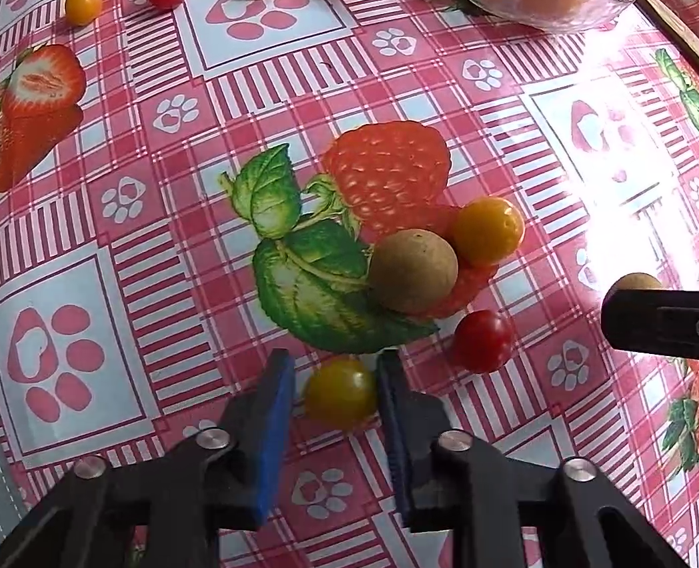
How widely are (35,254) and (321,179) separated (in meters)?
0.12

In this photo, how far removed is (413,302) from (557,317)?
2.44 inches

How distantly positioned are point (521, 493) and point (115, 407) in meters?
0.13

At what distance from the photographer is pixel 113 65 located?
14.7 cm

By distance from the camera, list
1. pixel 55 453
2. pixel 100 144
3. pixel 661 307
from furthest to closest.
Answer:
1. pixel 100 144
2. pixel 55 453
3. pixel 661 307

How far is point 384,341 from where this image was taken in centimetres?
13.3

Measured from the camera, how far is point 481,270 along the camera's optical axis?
0.14m

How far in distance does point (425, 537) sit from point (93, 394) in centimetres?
12.6

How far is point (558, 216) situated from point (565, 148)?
3.4cm

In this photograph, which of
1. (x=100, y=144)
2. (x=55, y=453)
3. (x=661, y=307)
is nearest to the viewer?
(x=661, y=307)

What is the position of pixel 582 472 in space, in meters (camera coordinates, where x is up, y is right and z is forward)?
(-0.038, 0.046, 0.066)

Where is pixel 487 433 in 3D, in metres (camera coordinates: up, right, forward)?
(-0.052, 0.048, 0.130)

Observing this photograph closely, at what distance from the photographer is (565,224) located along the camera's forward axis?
14.6cm

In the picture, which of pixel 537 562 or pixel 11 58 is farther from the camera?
pixel 11 58

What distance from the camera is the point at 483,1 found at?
14.9 cm

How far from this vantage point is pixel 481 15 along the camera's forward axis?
0.547 ft

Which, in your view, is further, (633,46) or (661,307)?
(633,46)

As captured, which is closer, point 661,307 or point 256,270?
point 661,307

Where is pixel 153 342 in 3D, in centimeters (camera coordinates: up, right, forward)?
(-2.1, -6.6, 12.7)

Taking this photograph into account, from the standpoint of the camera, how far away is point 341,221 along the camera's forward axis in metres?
0.14

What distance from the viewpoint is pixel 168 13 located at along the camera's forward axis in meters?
0.15

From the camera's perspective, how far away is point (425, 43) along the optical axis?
0.16 metres

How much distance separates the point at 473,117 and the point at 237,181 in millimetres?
96
